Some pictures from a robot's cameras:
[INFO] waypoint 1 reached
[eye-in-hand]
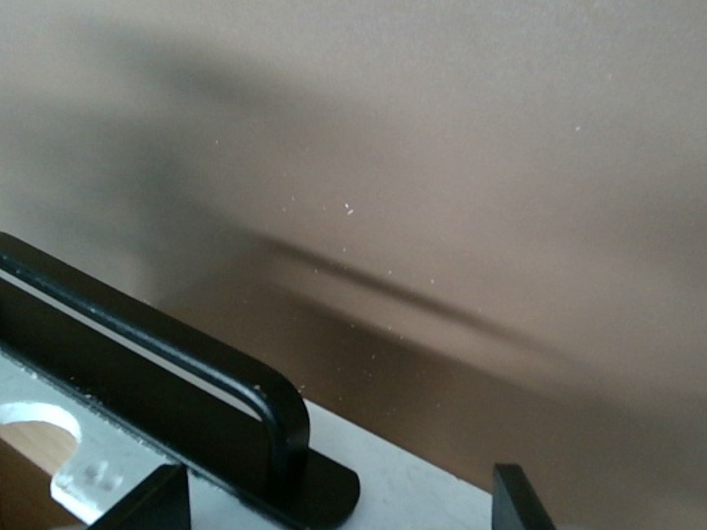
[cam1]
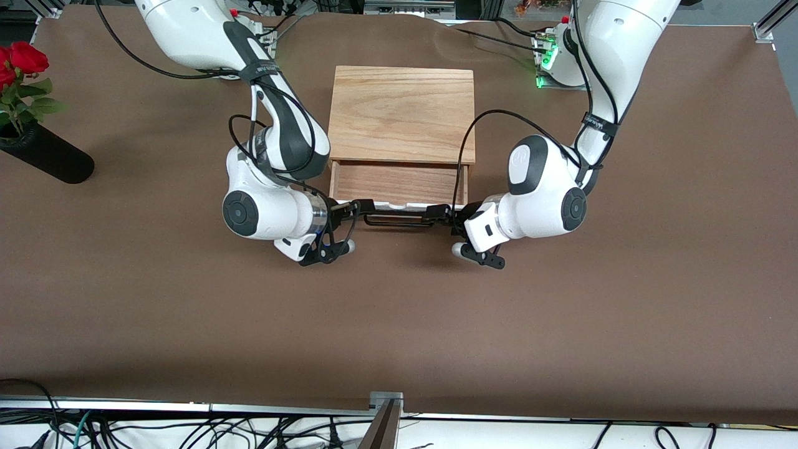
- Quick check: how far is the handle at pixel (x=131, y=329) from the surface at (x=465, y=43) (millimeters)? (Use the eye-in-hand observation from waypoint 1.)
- 174 millimeters
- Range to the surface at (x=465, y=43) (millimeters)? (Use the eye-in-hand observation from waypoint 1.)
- 223 millimeters
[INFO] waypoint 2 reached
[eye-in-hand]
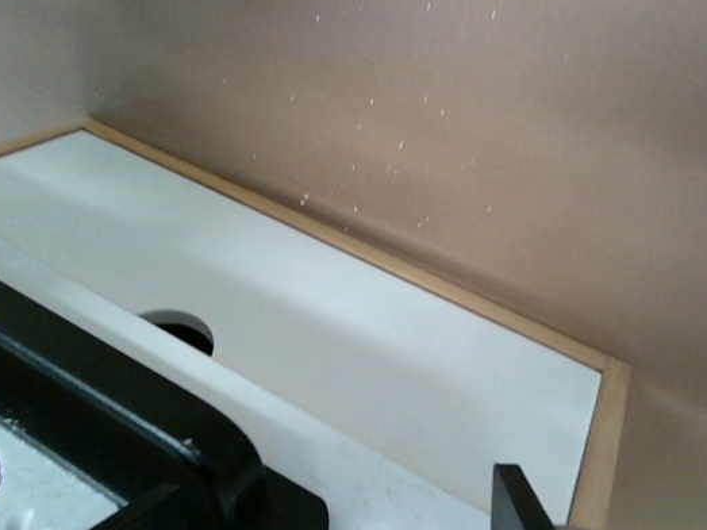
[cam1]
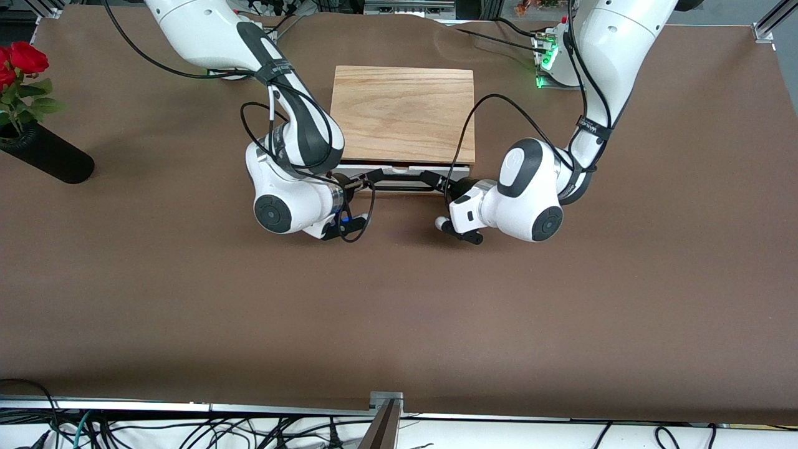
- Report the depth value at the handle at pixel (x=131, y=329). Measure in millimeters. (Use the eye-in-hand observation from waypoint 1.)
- 158 millimeters
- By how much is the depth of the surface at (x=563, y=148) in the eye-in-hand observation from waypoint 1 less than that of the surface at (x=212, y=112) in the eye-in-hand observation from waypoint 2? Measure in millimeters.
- 50 millimeters
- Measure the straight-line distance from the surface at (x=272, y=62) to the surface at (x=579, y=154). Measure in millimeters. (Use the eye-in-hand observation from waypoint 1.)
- 159 millimeters
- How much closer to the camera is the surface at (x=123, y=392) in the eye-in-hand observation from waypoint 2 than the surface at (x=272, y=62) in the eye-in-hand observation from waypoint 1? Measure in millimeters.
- 118 millimeters
